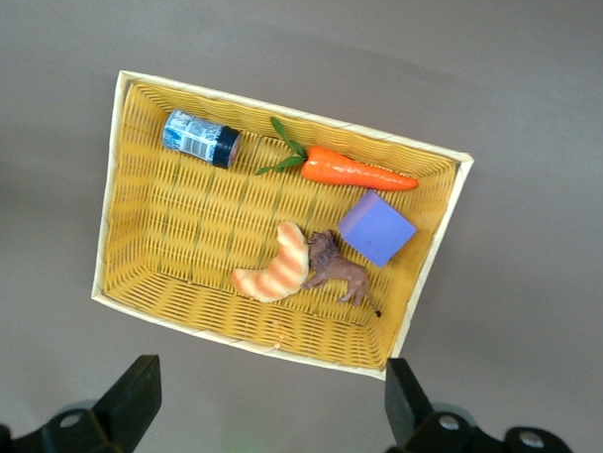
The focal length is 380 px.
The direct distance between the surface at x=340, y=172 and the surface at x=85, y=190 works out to 33 centimetres.
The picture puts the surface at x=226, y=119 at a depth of 45 centimetres.
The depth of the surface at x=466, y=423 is 10 centimetres.
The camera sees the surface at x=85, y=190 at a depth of 50 centimetres.
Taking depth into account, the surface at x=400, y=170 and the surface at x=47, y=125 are 45 centimetres apart.
